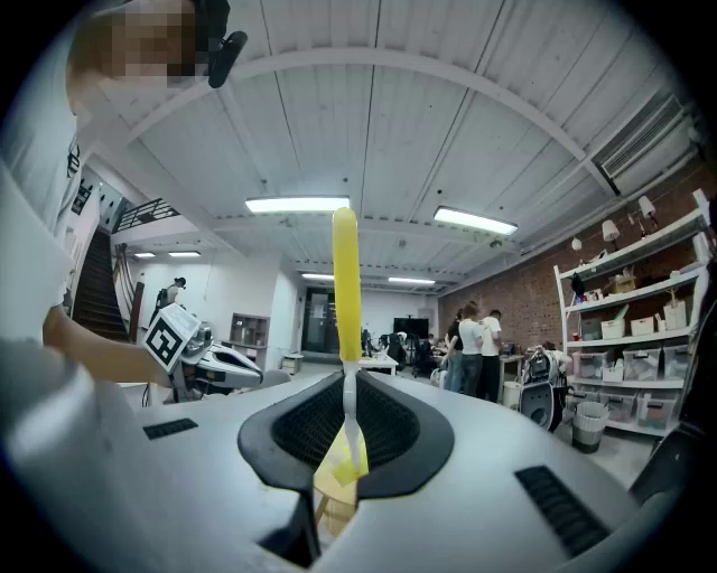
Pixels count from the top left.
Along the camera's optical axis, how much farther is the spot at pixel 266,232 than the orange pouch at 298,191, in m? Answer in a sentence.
I can't answer that: there isn't an orange pouch in the photo.
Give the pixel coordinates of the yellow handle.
345,280
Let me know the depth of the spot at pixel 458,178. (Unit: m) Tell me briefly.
1.55 m, roughly.
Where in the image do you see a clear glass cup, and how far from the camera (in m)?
The camera can't see the clear glass cup from here.
